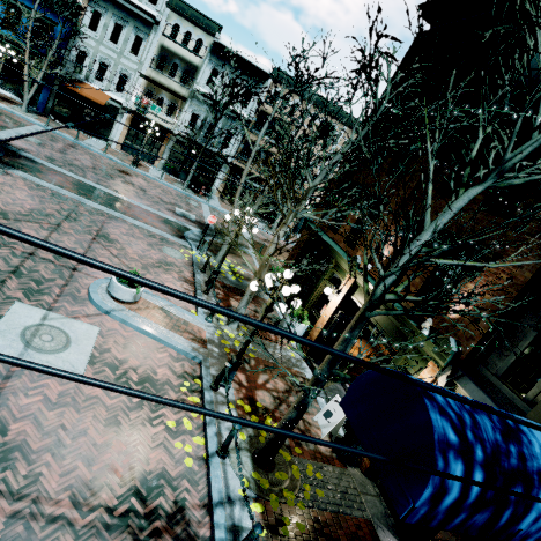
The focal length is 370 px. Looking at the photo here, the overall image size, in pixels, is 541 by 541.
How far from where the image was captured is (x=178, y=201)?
2555 centimetres

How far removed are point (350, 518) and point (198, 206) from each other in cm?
2271

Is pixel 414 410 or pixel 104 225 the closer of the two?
pixel 414 410

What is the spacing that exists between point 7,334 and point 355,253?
11.1m

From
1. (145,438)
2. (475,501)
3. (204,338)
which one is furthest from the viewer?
(204,338)

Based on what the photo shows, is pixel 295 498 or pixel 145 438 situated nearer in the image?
pixel 145 438

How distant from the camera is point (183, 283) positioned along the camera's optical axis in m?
14.6

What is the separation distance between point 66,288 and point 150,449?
554cm

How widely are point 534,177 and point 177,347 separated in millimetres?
8975

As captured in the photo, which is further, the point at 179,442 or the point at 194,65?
the point at 194,65

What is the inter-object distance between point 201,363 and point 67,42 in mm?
28344

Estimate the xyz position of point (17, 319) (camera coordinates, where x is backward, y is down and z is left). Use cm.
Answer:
(-836, 114, 591)

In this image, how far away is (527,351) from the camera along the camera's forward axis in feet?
26.4

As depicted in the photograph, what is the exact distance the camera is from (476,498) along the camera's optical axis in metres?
4.75

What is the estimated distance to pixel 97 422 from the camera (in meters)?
7.19

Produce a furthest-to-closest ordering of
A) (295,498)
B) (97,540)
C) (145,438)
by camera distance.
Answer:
(295,498) → (145,438) → (97,540)

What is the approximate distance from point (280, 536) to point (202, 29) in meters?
32.3

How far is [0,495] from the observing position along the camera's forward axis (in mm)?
5302

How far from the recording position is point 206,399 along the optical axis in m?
9.19

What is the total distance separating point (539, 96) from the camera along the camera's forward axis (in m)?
5.61

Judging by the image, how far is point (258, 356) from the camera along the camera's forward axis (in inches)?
486

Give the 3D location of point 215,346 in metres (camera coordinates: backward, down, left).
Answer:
(-11.54, 2.36, 1.76)

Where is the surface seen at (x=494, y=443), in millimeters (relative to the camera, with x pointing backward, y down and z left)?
(-5118, 2292, -2952)
